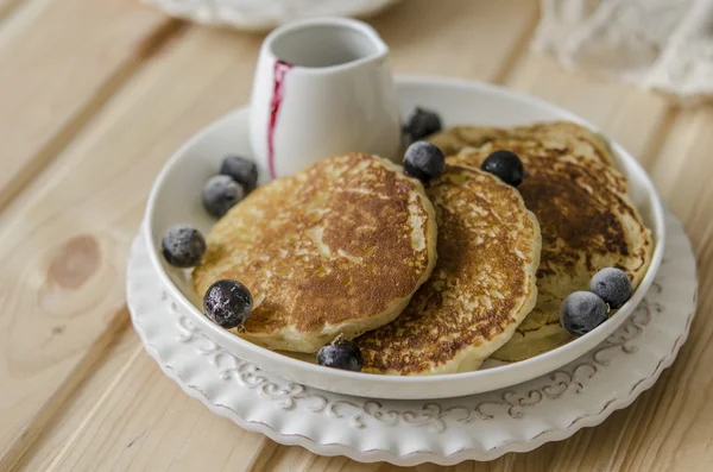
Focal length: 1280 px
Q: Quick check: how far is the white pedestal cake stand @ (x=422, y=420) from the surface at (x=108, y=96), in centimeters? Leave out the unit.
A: 29.1
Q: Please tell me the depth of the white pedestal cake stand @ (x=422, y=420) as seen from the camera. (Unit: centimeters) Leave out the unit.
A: 44.8
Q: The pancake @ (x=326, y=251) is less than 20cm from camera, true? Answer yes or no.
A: no
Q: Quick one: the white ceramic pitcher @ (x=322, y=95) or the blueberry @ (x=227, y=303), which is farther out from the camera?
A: white ceramic pitcher
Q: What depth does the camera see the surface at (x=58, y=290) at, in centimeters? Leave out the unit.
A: 53.5
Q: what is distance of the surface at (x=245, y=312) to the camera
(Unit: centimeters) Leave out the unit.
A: 45.2
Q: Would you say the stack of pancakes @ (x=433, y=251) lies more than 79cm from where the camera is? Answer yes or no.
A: no
